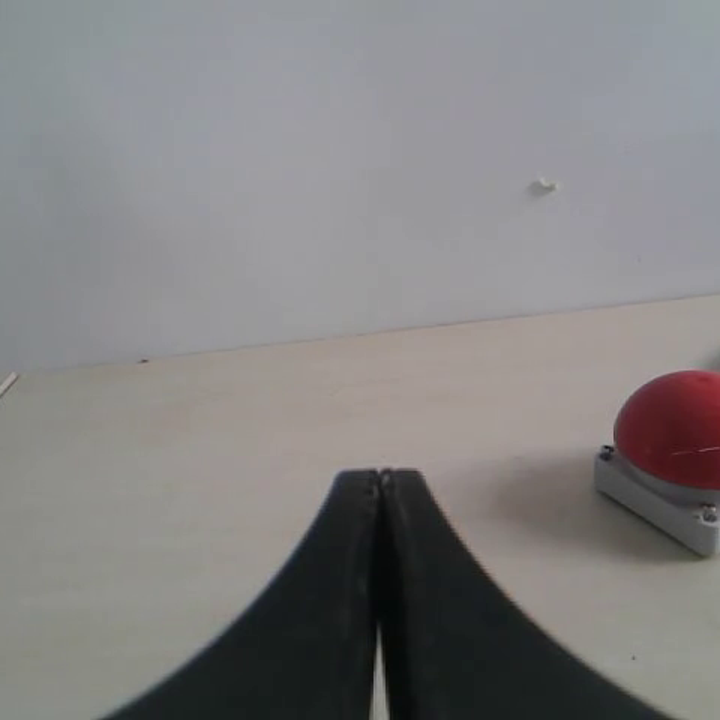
> What is the distance that the fingertips are from the red button at <701, 431>?
About 13.0 inches
